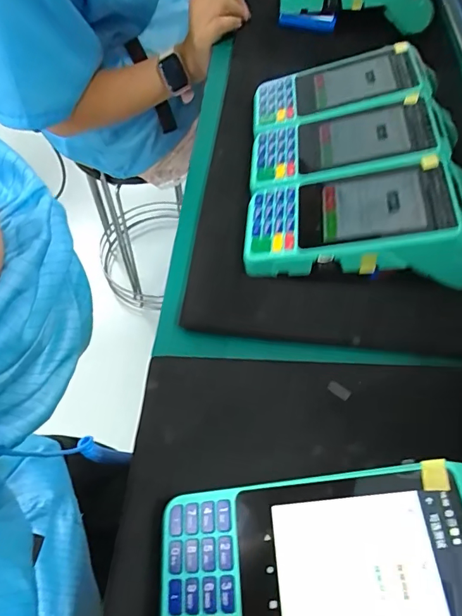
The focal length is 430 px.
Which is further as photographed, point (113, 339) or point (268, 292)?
point (113, 339)

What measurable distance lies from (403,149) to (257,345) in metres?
0.179

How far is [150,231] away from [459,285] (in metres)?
1.188

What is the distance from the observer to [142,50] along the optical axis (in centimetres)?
63.4

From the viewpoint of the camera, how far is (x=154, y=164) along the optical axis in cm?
76.4

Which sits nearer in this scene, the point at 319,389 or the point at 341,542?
the point at 341,542

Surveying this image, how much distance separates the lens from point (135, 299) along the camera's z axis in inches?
47.23

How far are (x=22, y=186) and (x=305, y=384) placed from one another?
19.3 centimetres

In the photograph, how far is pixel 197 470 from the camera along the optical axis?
0.249 m

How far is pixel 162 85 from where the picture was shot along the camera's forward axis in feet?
1.923

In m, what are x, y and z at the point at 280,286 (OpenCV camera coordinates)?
(0.035, -0.015, 0.313)

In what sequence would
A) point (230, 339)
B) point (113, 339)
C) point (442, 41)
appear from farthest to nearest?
point (113, 339), point (442, 41), point (230, 339)

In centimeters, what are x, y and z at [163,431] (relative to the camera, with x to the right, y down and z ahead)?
(-4.1, 7.5, 26.2)

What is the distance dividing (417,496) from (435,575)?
0.029 metres

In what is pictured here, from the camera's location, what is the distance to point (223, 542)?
20.4cm

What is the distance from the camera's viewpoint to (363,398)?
0.891ft

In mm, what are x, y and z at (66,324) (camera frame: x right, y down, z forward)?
(-83, 8, 217)

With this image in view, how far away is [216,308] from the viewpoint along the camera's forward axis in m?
0.311

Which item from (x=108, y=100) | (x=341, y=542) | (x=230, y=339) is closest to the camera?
(x=341, y=542)

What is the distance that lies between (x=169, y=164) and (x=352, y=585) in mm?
723

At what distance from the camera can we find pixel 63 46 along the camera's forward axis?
0.488 meters

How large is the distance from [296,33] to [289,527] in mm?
487

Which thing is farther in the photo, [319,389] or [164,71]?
[164,71]
